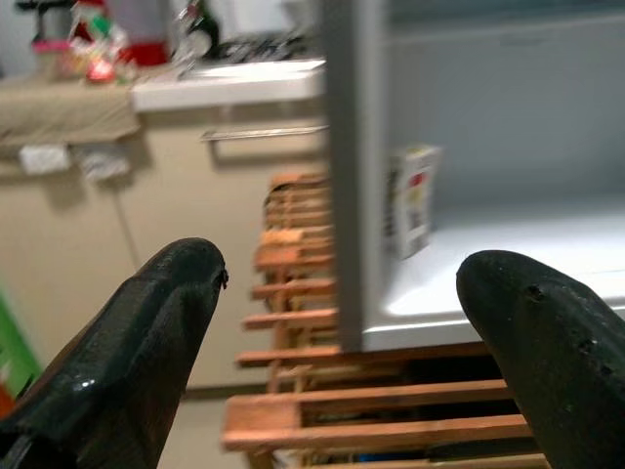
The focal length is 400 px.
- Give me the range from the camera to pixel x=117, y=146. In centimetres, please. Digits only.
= 64.9
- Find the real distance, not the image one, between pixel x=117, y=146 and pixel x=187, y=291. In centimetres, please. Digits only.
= 66.0
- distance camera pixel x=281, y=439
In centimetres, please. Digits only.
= 25.4
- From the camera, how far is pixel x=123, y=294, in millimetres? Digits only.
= 69
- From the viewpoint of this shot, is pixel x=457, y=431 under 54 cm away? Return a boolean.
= true
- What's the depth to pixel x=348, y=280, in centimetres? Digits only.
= 27.4
